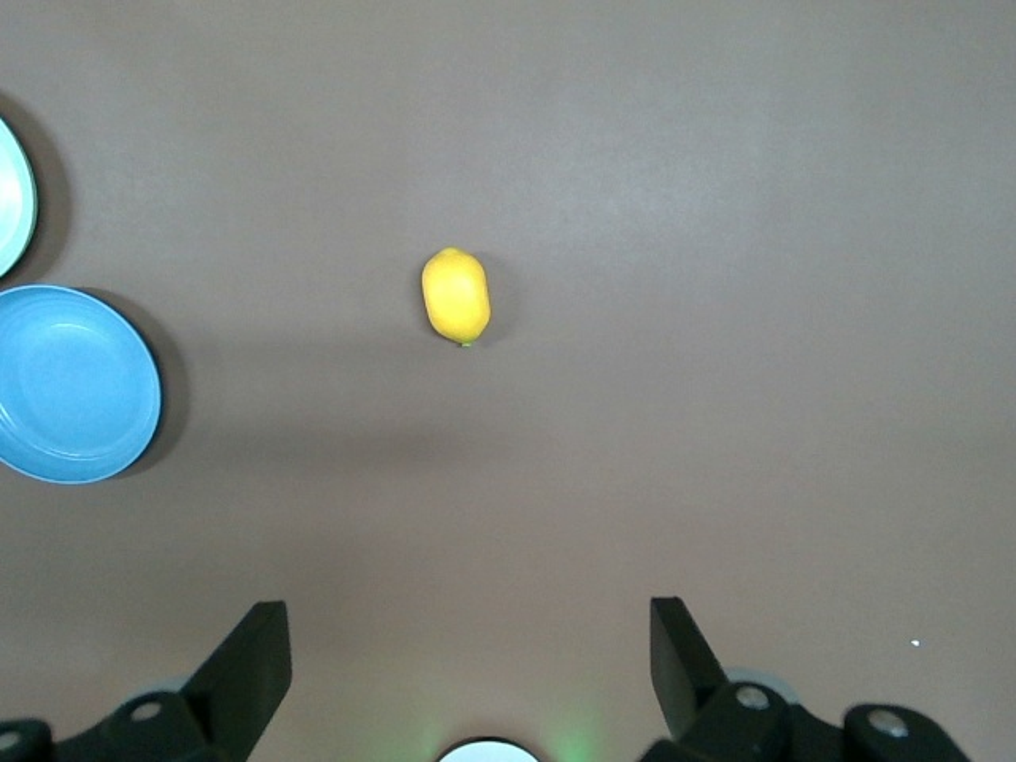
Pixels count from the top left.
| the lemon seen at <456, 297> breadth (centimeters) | 5.5 |
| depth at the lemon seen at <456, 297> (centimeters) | 54.9 |
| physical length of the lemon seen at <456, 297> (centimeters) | 9.0 |
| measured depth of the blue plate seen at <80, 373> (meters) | 0.601 |
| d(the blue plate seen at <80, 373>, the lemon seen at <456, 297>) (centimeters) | 38.6 |
